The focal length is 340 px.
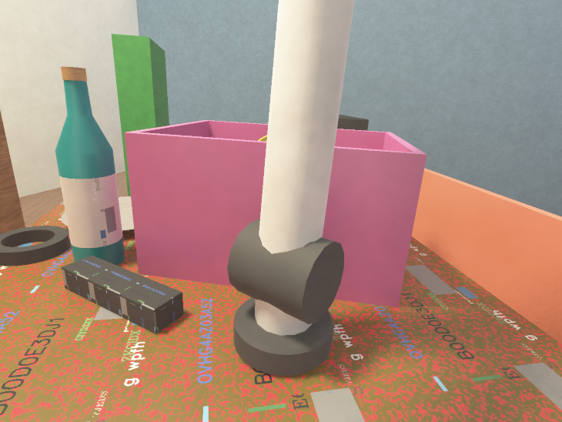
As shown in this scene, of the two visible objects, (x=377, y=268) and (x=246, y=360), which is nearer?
(x=246, y=360)

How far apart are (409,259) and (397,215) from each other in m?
0.230

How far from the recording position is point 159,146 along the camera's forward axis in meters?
0.464

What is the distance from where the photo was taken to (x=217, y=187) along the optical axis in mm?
469

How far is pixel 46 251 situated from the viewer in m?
0.561

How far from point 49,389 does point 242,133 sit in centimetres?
54.6

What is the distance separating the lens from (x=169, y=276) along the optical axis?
1.733 ft

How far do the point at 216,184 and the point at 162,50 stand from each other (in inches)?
98.66

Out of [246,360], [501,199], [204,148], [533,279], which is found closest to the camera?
[246,360]

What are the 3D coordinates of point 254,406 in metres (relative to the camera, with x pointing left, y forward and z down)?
(0.025, 0.317, 0.185)

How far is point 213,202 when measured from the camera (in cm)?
47.7

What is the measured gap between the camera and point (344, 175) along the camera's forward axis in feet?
1.428

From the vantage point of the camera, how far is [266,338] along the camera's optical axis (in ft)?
1.168

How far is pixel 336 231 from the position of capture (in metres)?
0.460

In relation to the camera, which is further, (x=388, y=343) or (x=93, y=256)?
(x=93, y=256)

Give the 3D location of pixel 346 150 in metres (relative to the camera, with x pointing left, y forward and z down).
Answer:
(-0.082, 0.425, -0.077)

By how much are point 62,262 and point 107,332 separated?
0.744 feet
